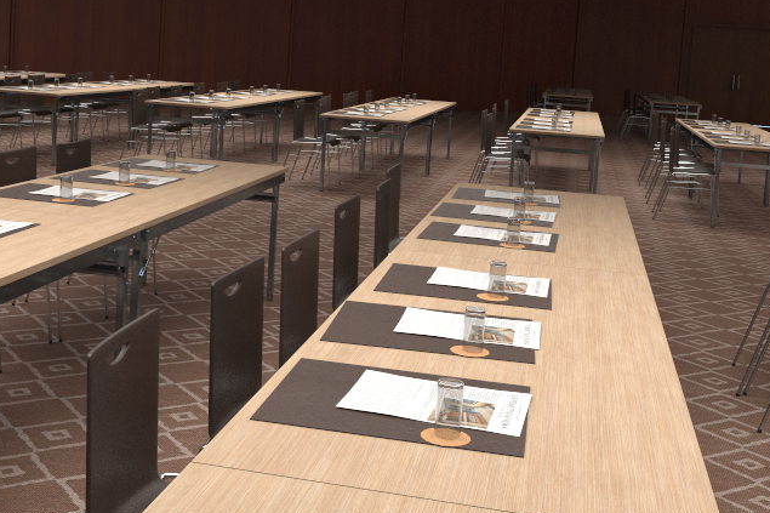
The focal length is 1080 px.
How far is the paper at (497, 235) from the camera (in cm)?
465.3
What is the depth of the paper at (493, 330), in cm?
308.1
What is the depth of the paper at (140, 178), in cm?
571.9
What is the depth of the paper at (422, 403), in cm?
242.5
